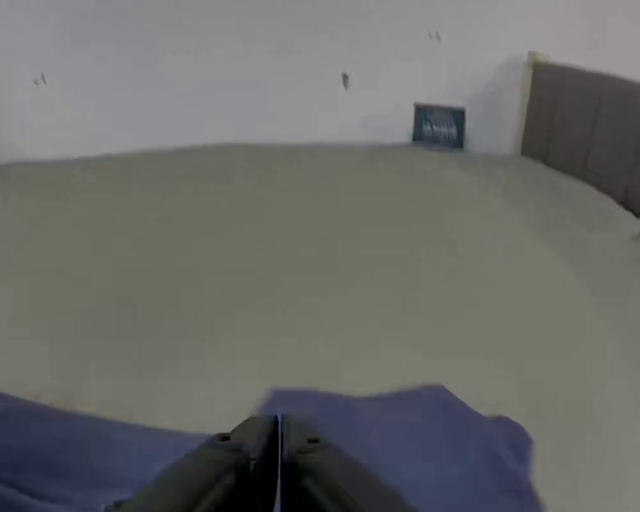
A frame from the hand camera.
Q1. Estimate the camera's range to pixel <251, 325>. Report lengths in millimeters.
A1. 344

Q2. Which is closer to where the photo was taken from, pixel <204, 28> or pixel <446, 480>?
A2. pixel <446, 480>

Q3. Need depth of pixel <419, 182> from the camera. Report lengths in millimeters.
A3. 725

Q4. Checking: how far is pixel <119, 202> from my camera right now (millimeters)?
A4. 595

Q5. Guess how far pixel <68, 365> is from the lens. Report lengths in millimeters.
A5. 272

